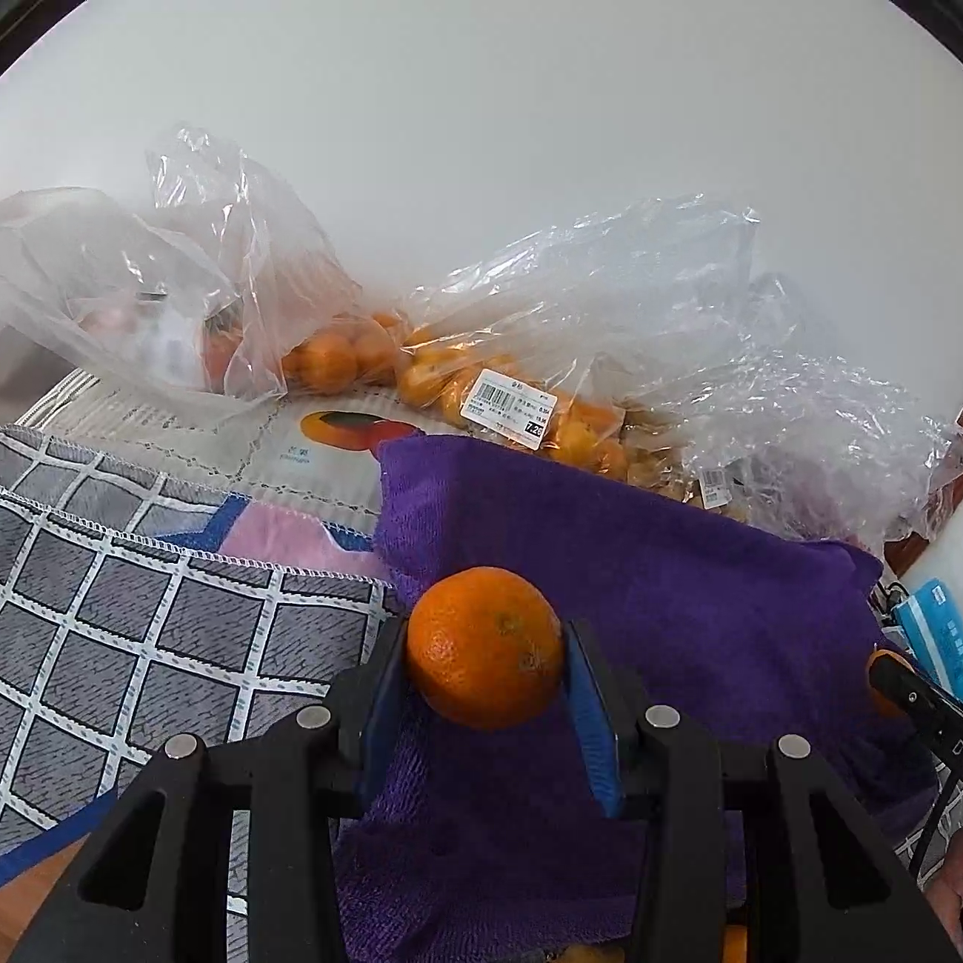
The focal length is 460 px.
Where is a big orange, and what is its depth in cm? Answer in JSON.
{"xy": [484, 633], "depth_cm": 10.0}
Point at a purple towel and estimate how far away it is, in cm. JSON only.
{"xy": [775, 627], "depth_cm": 24.1}
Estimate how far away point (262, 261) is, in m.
0.133
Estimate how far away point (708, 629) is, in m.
0.224
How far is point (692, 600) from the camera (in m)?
0.237
